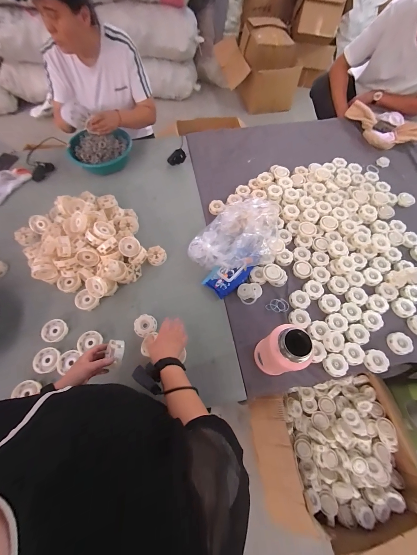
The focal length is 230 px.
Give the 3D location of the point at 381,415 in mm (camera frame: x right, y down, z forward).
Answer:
(707, 568, 924)

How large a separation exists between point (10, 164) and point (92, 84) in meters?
0.51

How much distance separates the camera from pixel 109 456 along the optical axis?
306 mm

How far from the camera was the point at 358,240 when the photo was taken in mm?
830

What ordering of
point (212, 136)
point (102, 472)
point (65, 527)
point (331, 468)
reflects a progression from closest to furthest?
point (65, 527) → point (102, 472) → point (331, 468) → point (212, 136)

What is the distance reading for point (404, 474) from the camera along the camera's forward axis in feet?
2.88

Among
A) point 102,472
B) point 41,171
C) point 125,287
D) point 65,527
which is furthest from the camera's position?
point 41,171

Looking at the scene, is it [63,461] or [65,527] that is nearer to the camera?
[65,527]

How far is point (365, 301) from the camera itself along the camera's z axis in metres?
0.74

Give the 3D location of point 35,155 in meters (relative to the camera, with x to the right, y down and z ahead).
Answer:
(-0.798, -0.562, 1.039)

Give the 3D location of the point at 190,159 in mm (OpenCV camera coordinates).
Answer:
(-89, -585, 1116)

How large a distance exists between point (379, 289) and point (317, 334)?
28.7 cm

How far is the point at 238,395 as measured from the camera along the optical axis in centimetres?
63.6

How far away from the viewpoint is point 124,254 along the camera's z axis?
0.77 m

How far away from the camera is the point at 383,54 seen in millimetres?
1138

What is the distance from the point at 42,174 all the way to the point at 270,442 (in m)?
1.48

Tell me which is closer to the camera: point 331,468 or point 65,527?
point 65,527

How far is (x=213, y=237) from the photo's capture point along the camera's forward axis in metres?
0.82

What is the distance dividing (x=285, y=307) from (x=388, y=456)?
0.73m

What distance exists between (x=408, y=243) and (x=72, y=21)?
1423 mm

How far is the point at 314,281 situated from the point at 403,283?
0.30m

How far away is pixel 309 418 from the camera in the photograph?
933 mm

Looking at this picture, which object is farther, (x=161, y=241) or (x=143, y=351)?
(x=161, y=241)
